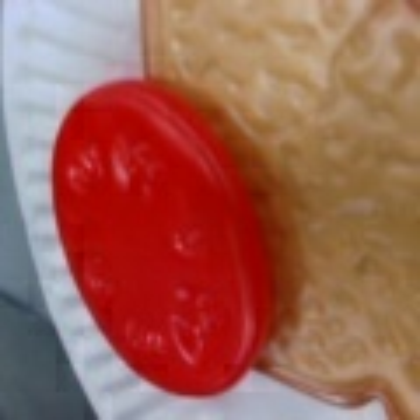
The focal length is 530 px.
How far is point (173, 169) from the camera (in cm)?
9.9
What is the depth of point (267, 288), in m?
0.098
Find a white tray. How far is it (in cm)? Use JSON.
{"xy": [57, 50], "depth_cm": 12.1}
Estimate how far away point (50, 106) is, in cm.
12.8
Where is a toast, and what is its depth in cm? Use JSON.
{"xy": [316, 103], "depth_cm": 8.6}
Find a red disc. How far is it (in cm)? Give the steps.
Pixel: (159, 229)
Opposite edges: (91, 97), (233, 382)
Size in pixels = sqrt((233 - 91)^2 + (382 - 97)^2) = 318 px
Physical size: about 6.3 cm
Depth = focal length * physical size / size in pixels = 530 * 6.3 / 318 = 10.5 cm
